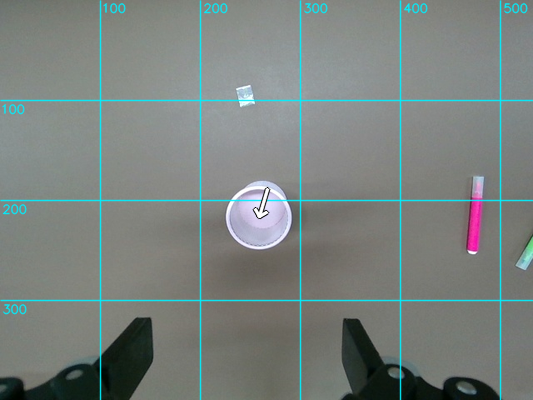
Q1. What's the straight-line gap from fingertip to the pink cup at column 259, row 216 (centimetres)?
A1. Approx. 36.2cm

